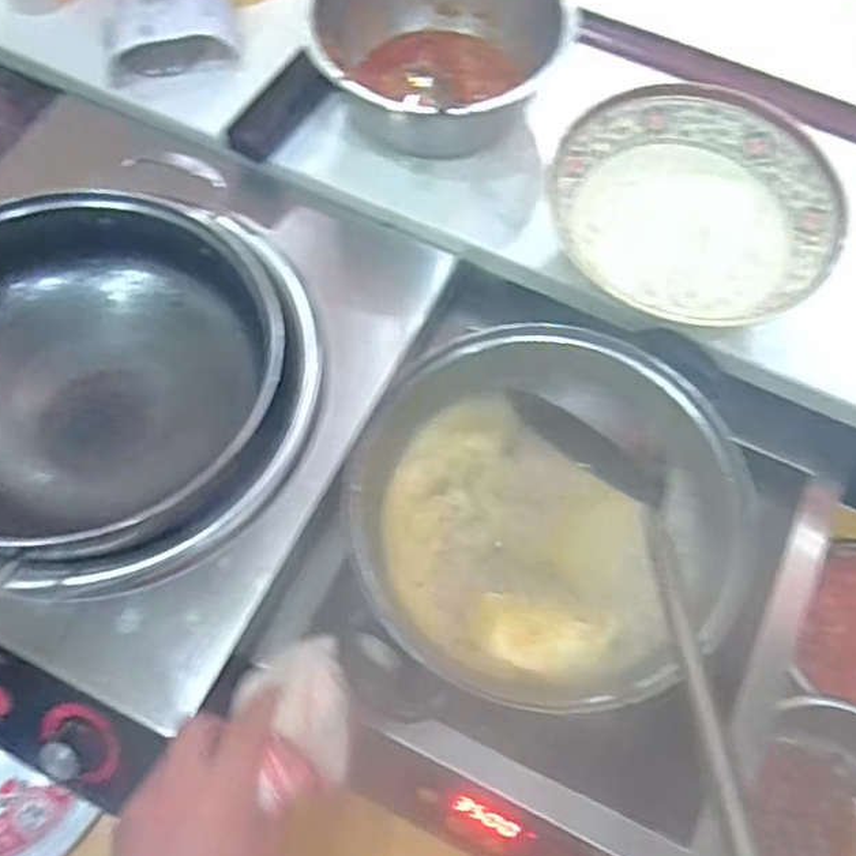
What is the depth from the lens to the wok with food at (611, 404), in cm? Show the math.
Edge pixels: (343, 512), (750, 512)
Actual span parallel to the image plane: about 29.4 cm
Span in pixels = 750 - 343 = 407 px
Focal length: about 780 px
Depth = focal length * actual span / span in pixels = 780 * 29.4 / 407 = 56.3 cm
